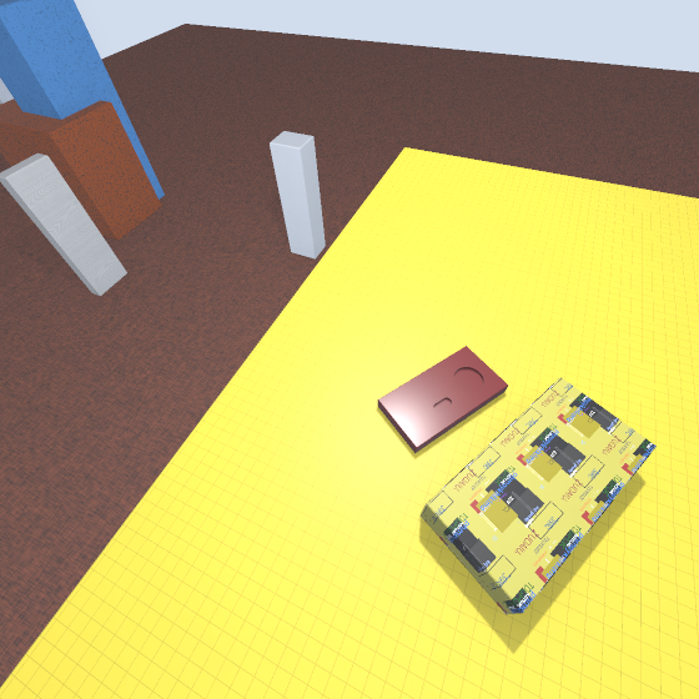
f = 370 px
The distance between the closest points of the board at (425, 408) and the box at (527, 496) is 2.8 centimetres.
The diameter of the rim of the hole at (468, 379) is 2.9 centimetres.
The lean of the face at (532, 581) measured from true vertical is 90 deg.
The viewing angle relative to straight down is 37 deg.
